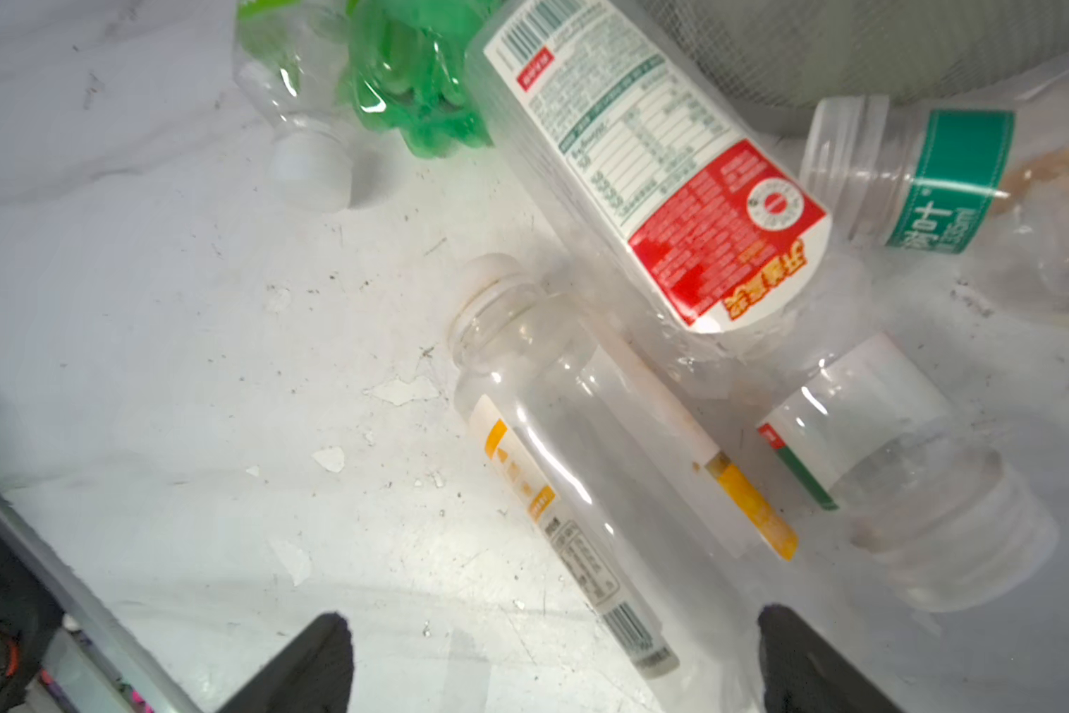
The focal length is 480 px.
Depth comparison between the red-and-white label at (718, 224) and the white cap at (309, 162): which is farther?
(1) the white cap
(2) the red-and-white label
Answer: 1
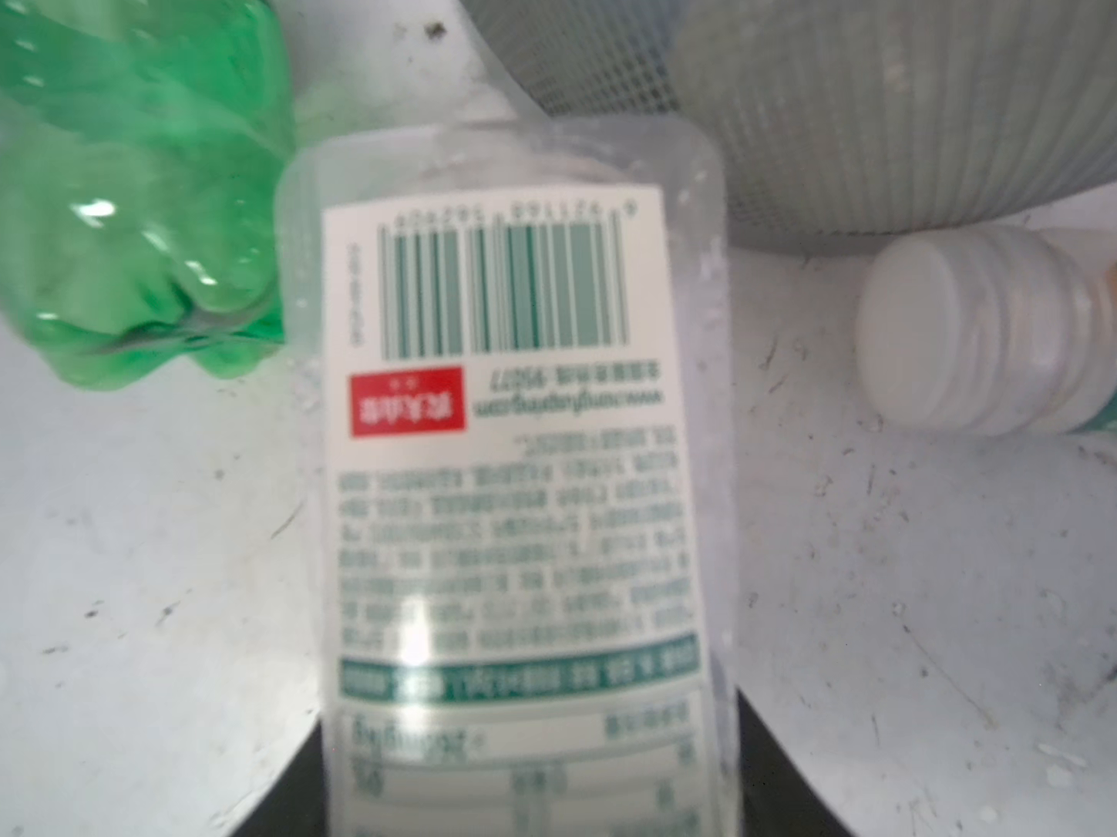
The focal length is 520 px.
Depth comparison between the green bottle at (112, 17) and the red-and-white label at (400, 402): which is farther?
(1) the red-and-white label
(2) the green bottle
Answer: 2
